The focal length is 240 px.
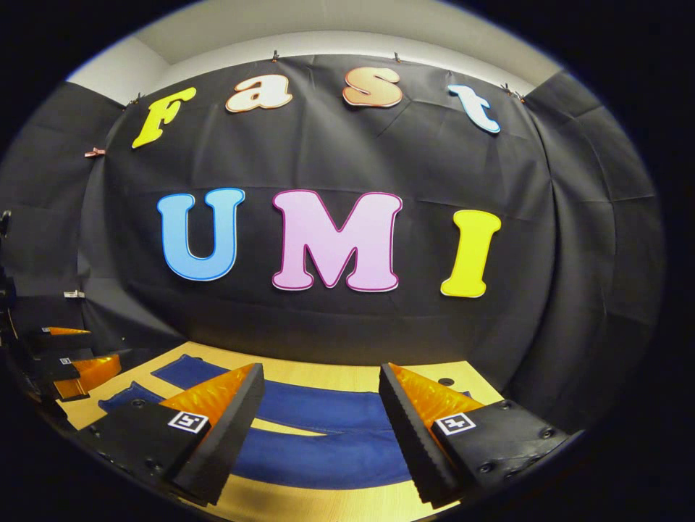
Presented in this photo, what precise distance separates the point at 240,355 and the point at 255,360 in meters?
0.07

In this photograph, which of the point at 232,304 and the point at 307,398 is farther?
the point at 232,304

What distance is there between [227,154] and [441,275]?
2.396 ft

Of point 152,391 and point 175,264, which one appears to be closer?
point 152,391

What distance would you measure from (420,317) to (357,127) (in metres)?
0.64

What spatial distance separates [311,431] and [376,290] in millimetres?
439

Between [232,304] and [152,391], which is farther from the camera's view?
[232,304]

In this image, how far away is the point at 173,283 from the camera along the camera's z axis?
2.040 ft

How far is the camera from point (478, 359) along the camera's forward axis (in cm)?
71.1

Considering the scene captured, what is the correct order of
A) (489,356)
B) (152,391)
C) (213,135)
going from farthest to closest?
(489,356) > (213,135) > (152,391)

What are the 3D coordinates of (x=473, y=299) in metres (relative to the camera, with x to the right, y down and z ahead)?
(0.397, 0.129, 0.642)

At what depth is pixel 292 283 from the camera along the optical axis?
62.2cm

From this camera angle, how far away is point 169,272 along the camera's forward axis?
0.61m

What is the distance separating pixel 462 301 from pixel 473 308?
0.05 m

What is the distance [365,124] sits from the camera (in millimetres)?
538

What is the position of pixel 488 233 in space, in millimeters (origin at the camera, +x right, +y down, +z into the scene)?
(416, -93, 586)

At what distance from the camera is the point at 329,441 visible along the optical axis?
331mm

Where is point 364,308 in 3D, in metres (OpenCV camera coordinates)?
(0.051, 0.152, 0.646)

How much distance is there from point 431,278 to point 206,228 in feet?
2.21

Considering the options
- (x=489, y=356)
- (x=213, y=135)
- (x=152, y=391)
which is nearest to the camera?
(x=152, y=391)

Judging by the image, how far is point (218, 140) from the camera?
0.53 meters

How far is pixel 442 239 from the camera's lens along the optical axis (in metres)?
0.60

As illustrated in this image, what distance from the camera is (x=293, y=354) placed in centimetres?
69.0
